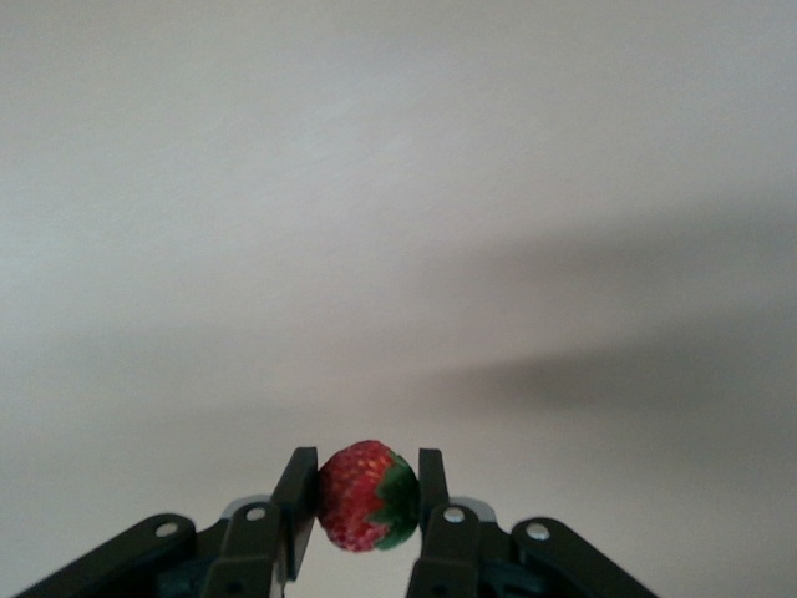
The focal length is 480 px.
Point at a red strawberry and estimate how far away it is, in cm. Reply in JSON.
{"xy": [363, 496], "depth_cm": 15.5}
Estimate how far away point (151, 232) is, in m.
0.301
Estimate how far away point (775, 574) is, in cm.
28.0
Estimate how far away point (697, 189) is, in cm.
24.2
